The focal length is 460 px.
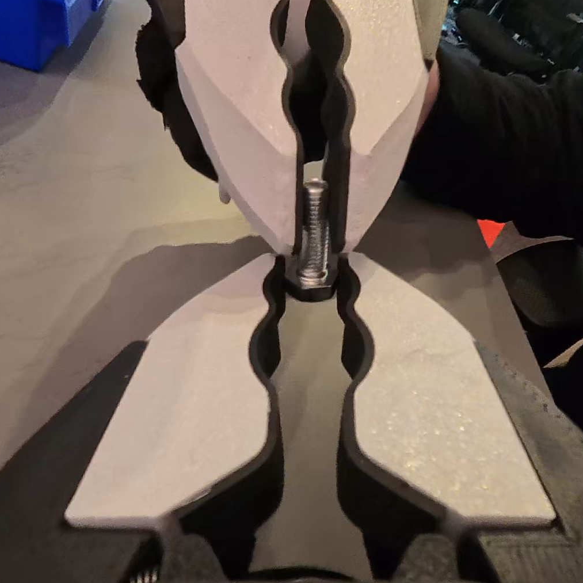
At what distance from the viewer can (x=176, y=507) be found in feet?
0.209

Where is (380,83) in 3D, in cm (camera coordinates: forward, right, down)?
(11.6, 2.3, -5.2)

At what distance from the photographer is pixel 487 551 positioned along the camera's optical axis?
5.7cm

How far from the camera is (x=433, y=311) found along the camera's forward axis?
10.1 centimetres

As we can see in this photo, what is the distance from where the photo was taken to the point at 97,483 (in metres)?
0.068

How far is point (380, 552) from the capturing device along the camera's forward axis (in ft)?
0.612

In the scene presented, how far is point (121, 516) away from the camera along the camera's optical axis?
0.208 feet

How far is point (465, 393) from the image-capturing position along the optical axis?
0.262 feet

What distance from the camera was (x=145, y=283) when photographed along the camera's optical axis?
0.763ft

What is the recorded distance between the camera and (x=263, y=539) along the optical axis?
0.176m
